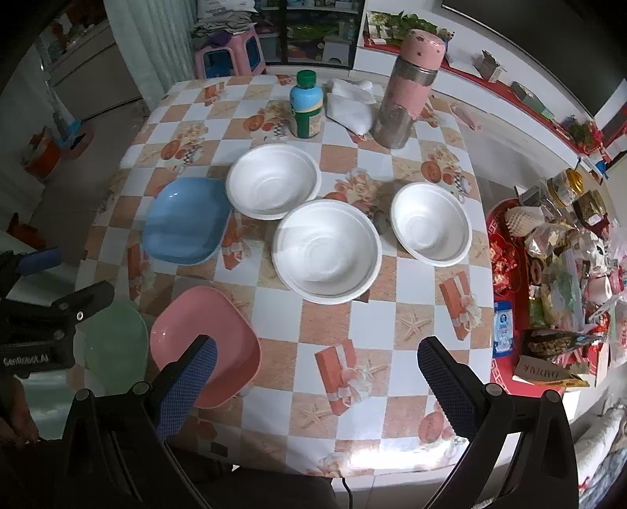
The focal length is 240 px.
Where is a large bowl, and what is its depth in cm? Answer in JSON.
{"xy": [325, 246], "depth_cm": 32.6}
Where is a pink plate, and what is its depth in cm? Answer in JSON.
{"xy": [201, 310], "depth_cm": 29.2}
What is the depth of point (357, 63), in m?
1.125
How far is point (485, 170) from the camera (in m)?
1.093
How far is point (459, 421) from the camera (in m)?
0.062
